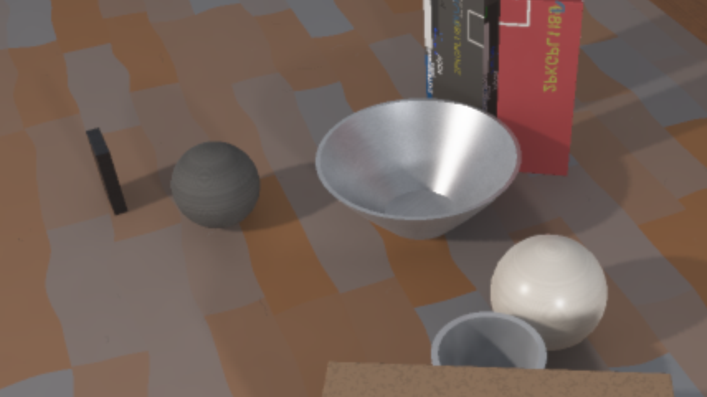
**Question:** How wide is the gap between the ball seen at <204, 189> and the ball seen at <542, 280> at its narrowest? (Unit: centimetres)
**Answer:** 17.1

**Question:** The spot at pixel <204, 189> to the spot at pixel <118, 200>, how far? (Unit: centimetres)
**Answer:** 8.1

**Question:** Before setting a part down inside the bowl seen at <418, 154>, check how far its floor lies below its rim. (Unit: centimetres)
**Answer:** 4.7

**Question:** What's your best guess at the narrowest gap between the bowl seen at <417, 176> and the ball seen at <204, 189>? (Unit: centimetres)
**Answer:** 4.2

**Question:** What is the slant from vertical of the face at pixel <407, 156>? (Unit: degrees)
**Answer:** 40

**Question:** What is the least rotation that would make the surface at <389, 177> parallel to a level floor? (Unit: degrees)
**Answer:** 49

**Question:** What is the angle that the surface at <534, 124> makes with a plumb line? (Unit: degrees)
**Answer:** 0

